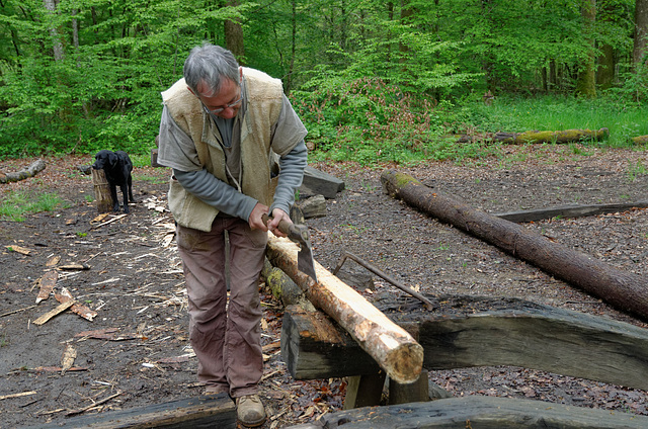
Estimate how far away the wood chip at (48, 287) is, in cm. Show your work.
Opposite edges: (52, 270), (37, 303)
Real span ~ 39.5 cm
Apparent span = sqrt((52 - 37)**2 + (303 - 270)**2) = 36 px
Focal length ~ 480 px
Depth = focal length * real span / apparent span = 480 * 39.5 / 36 = 526.7 cm
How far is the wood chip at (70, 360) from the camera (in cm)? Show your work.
Opposite edges: (71, 344), (62, 374)
Real span ~ 23.7 cm
Apparent span = sqrt((71 - 62)**2 + (374 - 344)**2) = 31 px
Depth = focal length * real span / apparent span = 480 * 23.7 / 31 = 367.0 cm
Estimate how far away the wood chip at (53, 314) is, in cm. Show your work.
Opposite edges: (34, 324), (75, 300)
Real span ~ 43.7 cm
Apparent span = sqrt((75 - 34)**2 + (324 - 300)**2) = 48 px
Depth = focal length * real span / apparent span = 480 * 43.7 / 48 = 437.0 cm
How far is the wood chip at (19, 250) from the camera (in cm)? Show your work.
Opposite edges: (6, 246), (30, 253)
Real span ~ 32.0 cm
Apparent span = sqrt((30 - 6)**2 + (253 - 246)**2) = 25 px
Depth = focal length * real span / apparent span = 480 * 32.0 / 25 = 614.4 cm
